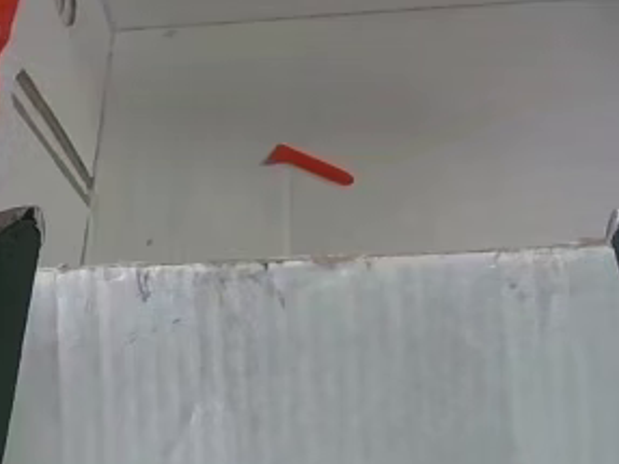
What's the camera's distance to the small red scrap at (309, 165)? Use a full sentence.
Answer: The distance from the camera to the small red scrap at (309, 165) is 274 mm.
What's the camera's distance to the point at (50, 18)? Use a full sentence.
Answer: The distance from the camera to the point at (50, 18) is 248 mm.
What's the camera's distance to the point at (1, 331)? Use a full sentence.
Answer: The distance from the camera to the point at (1, 331) is 88 mm.
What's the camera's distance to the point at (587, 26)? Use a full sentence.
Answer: The distance from the camera to the point at (587, 26) is 291 mm.
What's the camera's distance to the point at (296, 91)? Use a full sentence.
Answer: The distance from the camera to the point at (296, 91) is 289 mm.
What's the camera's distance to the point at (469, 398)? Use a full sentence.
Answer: The distance from the camera to the point at (469, 398) is 143 mm.
